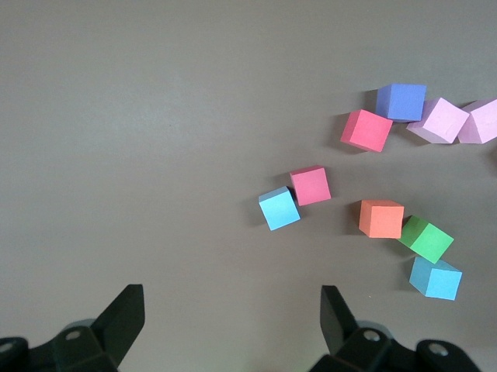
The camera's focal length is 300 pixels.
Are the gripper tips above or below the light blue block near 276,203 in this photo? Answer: Below.
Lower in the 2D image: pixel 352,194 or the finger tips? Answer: The finger tips.
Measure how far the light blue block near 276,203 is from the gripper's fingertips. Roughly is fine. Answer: Approximately 16 inches.
